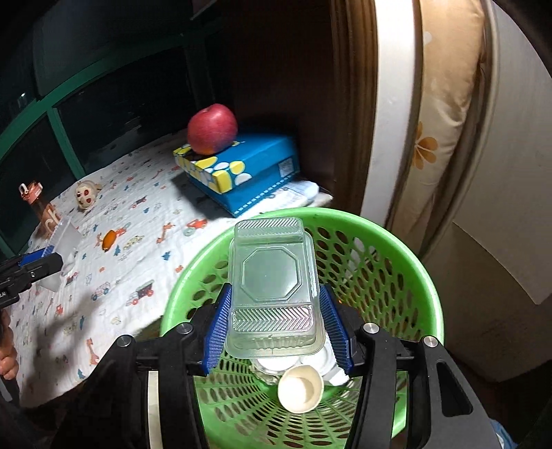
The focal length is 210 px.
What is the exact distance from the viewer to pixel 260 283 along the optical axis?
0.115 m

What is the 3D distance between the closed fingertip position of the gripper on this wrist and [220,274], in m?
0.134

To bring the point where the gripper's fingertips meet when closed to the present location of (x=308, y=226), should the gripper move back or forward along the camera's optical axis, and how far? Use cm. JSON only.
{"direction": "forward", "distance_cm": 13.1}

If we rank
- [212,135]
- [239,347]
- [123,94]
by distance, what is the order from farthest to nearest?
[123,94], [212,135], [239,347]

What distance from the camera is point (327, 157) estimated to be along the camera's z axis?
313 millimetres

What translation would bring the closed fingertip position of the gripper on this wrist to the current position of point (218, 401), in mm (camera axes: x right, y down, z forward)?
(-57, 126, 27)

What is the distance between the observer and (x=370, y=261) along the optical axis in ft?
0.784

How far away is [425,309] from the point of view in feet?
0.510

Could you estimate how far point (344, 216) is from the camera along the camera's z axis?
239 millimetres

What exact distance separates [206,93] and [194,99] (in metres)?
0.058

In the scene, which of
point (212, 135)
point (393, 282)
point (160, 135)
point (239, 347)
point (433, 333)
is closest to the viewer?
point (239, 347)

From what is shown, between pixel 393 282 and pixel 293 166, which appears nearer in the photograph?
pixel 393 282

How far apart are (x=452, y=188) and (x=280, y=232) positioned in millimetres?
695

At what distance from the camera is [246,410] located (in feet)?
0.575

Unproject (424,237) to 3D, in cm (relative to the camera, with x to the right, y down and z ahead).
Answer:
(59.7, 1.0, 69.8)

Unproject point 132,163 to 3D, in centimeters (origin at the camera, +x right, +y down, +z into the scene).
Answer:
(-55.3, -27.9, 65.5)

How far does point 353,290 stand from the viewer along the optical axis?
11.51 inches

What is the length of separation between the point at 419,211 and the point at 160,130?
1.003 metres

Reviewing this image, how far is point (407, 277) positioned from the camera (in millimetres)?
190

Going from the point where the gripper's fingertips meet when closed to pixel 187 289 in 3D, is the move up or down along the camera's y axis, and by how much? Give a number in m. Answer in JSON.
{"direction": "down", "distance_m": 0.020}

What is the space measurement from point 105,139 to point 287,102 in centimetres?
75.6

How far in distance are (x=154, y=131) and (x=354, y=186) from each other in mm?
808

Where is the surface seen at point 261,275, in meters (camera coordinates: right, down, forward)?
(-0.008, 0.023, 0.118)

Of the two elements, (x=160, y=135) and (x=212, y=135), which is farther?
(x=160, y=135)

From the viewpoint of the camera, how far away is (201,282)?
221 mm

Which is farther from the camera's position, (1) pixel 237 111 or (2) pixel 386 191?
(2) pixel 386 191

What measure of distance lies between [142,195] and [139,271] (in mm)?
266
